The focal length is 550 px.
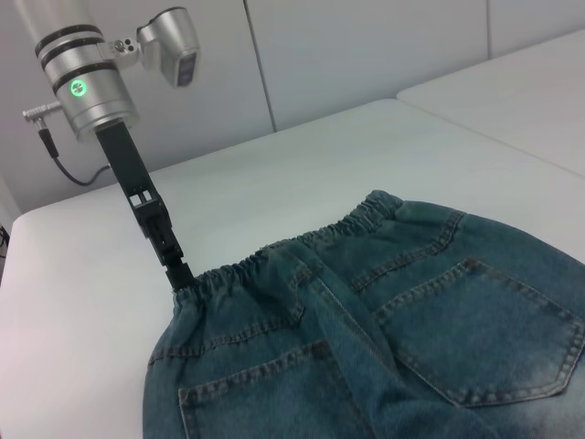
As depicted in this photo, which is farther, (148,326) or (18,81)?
(18,81)

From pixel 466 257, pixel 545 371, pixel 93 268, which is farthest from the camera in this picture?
pixel 93 268

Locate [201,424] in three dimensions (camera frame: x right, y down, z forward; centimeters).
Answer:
(-6.3, 13.3, 36.4)

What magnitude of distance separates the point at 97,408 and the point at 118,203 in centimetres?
38.7

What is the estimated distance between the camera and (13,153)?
76.7cm

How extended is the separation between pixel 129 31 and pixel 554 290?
0.599 metres

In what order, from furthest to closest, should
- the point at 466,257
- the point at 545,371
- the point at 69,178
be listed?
the point at 69,178 > the point at 466,257 > the point at 545,371

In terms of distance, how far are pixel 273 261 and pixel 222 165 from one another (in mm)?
345

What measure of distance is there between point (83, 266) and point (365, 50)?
0.520 metres

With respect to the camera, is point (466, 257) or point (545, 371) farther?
point (466, 257)

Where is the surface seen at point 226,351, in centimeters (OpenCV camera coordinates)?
(-5.5, 9.9, 41.9)

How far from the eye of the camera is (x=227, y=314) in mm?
455

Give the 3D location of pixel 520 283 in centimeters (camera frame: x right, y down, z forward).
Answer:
(16.6, 4.7, 41.7)

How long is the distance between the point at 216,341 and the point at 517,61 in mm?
734

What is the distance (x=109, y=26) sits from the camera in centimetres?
72.0

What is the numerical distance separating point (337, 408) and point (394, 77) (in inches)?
25.85

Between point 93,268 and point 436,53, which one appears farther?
point 436,53

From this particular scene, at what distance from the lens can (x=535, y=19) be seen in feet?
3.050

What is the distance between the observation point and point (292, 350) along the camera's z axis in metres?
0.405

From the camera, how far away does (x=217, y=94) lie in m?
0.813

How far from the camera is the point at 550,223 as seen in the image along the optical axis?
49.4 centimetres

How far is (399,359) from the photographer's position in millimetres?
381

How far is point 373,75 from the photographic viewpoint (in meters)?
0.880
